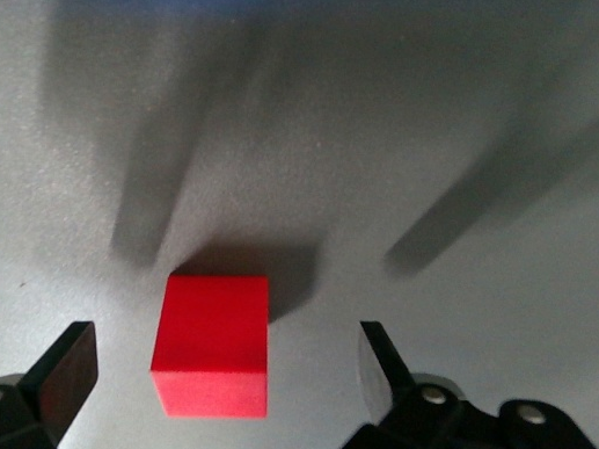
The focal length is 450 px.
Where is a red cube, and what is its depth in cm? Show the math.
Location: (210, 361)
Opposite edges: (209, 276), (209, 417)
Size in pixels = 417 − 276 = 141 px
Actual size ≈ 4.6 cm
Depth = focal length × actual size ÷ size in pixels = 450 × 4.6 ÷ 141 = 14.7 cm
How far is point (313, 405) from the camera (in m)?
0.233
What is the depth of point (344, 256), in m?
0.151
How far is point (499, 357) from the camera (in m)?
0.192
